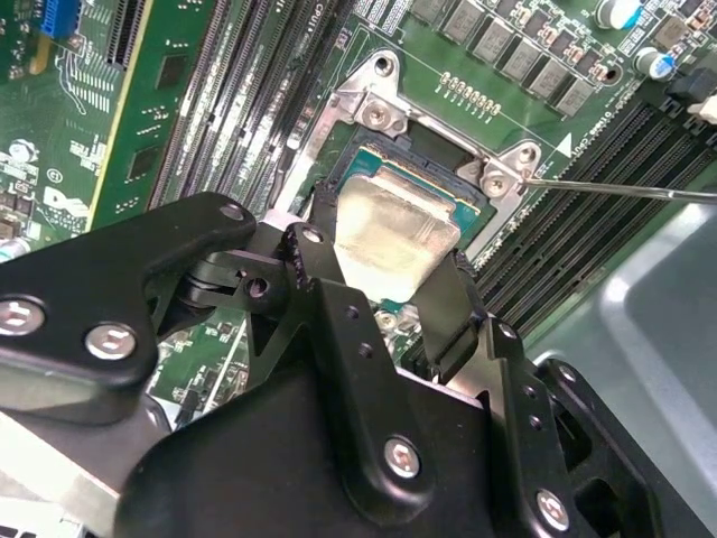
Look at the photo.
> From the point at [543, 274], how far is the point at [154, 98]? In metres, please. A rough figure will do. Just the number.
0.15
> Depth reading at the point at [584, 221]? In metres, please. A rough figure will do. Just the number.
0.16
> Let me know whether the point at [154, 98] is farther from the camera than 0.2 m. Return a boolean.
False
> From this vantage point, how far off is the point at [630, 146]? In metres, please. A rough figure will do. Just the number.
0.15
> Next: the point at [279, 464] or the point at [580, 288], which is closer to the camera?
point at [279, 464]
